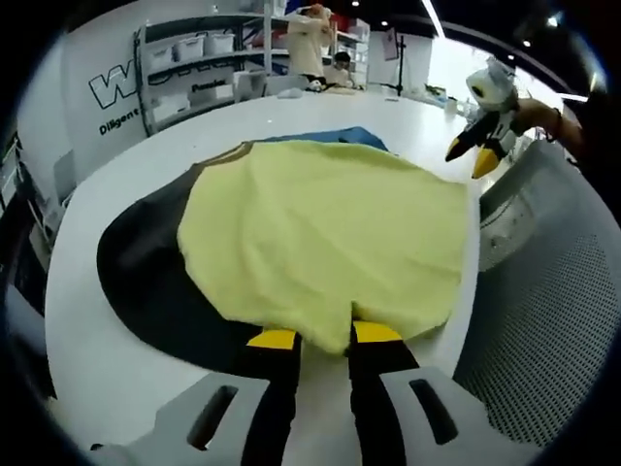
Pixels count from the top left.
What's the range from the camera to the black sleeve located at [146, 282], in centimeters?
About 14 centimeters from the camera.
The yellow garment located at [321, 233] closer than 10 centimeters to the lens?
no
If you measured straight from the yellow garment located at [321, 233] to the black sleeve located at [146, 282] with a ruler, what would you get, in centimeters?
~18 centimeters
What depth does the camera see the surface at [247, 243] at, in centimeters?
Estimated at 18 centimeters.
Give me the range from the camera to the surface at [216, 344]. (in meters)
About 0.12 meters.
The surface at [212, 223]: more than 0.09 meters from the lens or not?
yes
